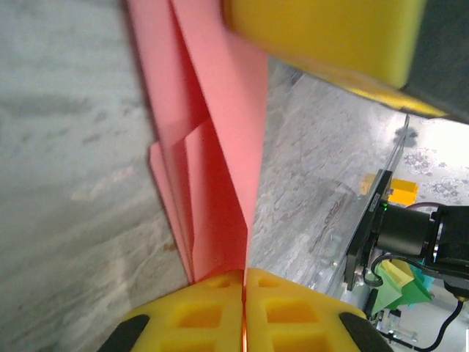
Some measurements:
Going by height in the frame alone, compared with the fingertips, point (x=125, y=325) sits lower.
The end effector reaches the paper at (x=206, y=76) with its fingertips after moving 1 cm left, 6 cm up and 0 cm back.
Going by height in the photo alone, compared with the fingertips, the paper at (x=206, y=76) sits higher.
